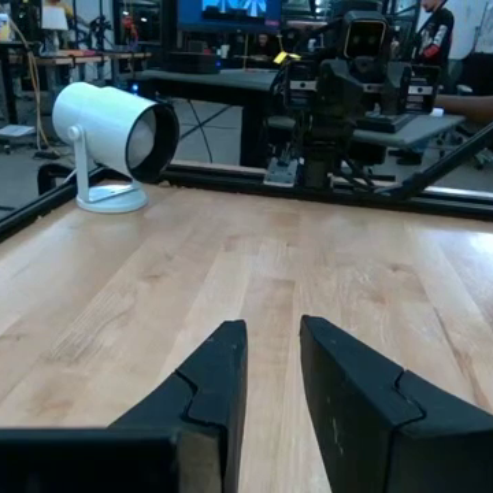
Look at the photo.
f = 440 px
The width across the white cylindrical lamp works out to 13.9 cm.
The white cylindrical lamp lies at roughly 57.1 cm from the camera.
